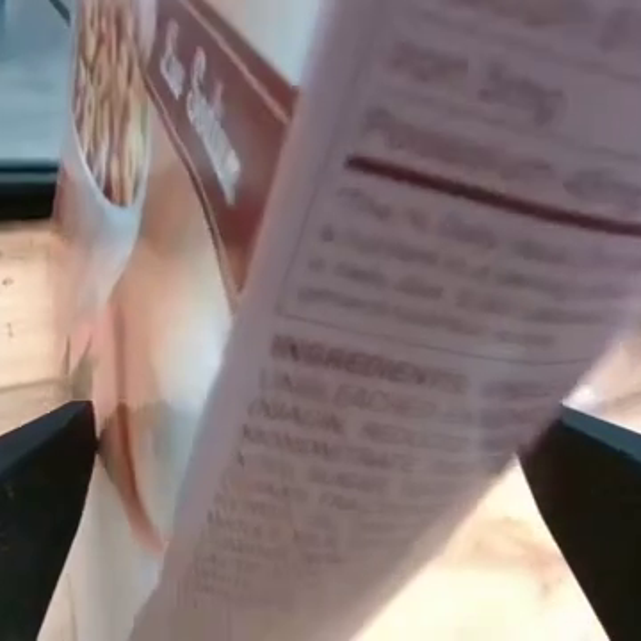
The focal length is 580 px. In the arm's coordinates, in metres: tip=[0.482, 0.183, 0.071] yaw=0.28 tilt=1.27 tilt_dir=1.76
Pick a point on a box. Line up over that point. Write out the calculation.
Box: pixel (392, 321)
Spot straight below the gripper: (214, 606)
Gap right in the image ≈ -0.009 m (as if seen from straight overhead; perspective puts the point's pixel right of the landing spot)
Gap up in the image ≈ -0.028 m (as if seen from straight overhead; perspective puts the point's pixel above the landing spot)
Image right, in the arm's axes = (cos(yaw), sin(yaw)) = (cos(0.28), sin(0.28)) = (0.961, 0.276)
Image up, in the arm's axes = (-sin(yaw), cos(yaw)) = (-0.276, 0.961)
Move = gap right × image right + gap up × image up = -0.009 × (0.961, 0.276) + (-0.028) × (-0.276, 0.961) = (-0.001, -0.029) m
New position = tip + move = (0.482, 0.183) + (-0.001, -0.029) = (0.481, 0.154) m
Distance to move = √((-0.001)² + (-0.029)²) = 0.029 m
Lined up already (within 0.02 m)? 0.029 ≥ 0.02, so no
